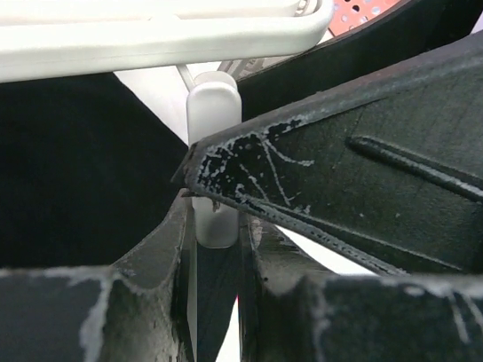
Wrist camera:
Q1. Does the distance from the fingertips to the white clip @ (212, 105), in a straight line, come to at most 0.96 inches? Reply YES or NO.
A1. NO.

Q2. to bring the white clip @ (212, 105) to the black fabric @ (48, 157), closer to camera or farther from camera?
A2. Farther.

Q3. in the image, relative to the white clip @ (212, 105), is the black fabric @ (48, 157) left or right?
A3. Left.

